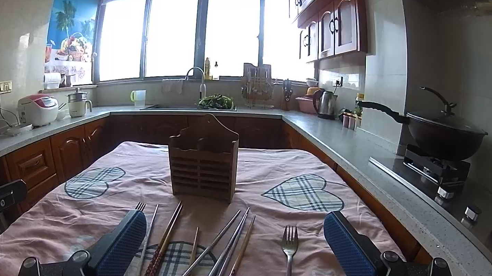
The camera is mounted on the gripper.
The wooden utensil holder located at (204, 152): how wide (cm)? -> approximately 15.1 cm
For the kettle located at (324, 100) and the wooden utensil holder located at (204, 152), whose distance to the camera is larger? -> the kettle
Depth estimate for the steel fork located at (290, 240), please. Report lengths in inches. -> approximately 13.1 in
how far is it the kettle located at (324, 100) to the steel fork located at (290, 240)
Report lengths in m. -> approximately 1.466 m
